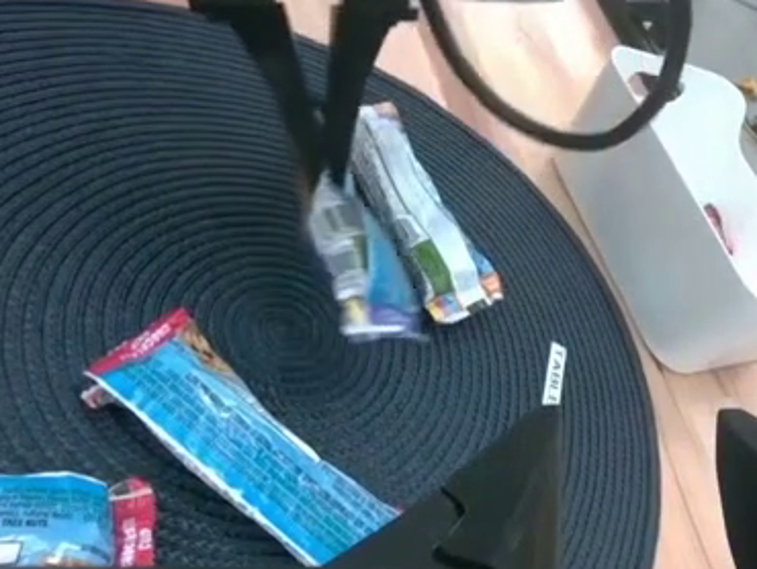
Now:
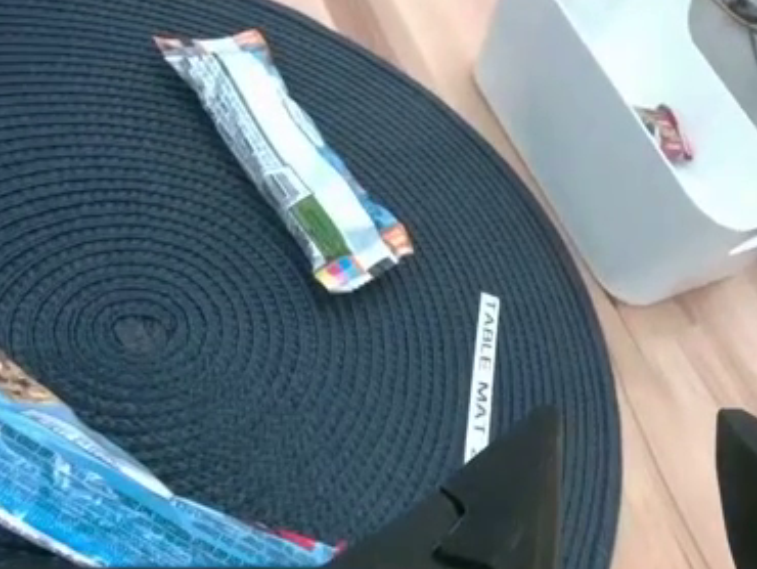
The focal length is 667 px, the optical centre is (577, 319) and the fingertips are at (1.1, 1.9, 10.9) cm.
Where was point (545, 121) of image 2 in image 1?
[615, 205]
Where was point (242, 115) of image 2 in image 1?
[379, 168]
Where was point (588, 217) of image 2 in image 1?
[646, 292]
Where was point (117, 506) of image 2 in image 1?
[276, 462]
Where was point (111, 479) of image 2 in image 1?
[275, 440]
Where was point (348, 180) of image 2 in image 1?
[459, 231]
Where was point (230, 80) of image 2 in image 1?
[372, 140]
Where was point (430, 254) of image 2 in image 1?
[512, 304]
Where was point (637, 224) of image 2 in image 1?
[691, 298]
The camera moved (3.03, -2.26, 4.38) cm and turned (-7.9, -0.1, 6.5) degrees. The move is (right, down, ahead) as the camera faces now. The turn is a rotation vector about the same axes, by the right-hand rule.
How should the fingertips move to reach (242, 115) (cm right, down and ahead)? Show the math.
Same point in image 1: (379, 168)
Lens distortion: small
Corrected for the turn = (379, 168) rotated by (7.9, 0.1, -6.5) degrees = (351, 93)
Shift in x = 351 - 242 = 109 px
Pixels from centre = 351 - 577 = -226 px
Depth = (focal length * move right - pixels from centre * move ahead) / shift = (667 * 3.03 - (-226) * 4.38) / 109 = (2021.01 - (-989.88)) / 109 = 3010.89 / 109 = 27.6 cm
Right of the camera = (x - centre x) * depth / focal length = (242 - 577) * 27.6 / 667 = -13.9 cm
Down from the camera = (y - centre y) * depth / focal length = (115 - 319) * 27.6 / 667 = -8.4 cm
From the fingertips = (right, down, depth) - fingertips = (-13.9, -8.4, 27.6) - (1.1, 1.9, 10.9) = (-15.0, -10.3, 16.7) cm
Would the fingertips close on that exact spot? no
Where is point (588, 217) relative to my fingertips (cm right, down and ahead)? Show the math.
Same point in image 1: (646, 292)
Lens distortion: small
Corrected for the turn = (646, 292) rotated by (7.9, 0.1, -6.5) degrees = (639, 191)
Shift in x = 639 - 588 = 51 px
Pixels from centre = 639 - 577 = 62 px
Depth = (focal length * move right - pixels from centre * move ahead) / shift = (667 * 3.03 - 62 * 4.38) / 51 = (2021.01 - 271.56) / 51 = 1749.45 / 51 = 34.3 cm
Right of the camera = (x - centre x) * depth / focal length = (588 - 577) * 34.3 / 667 = 0.6 cm
Down from the camera = (y - centre y) * depth / focal length = (217 - 319) * 34.3 / 667 = -5.2 cm
From the fingertips = (right, down, depth) - fingertips = (0.6, -5.2, 34.3) - (1.1, 1.9, 10.9) = (-0.5, -7.1, 23.4) cm
Would the fingertips close on that exact spot? no
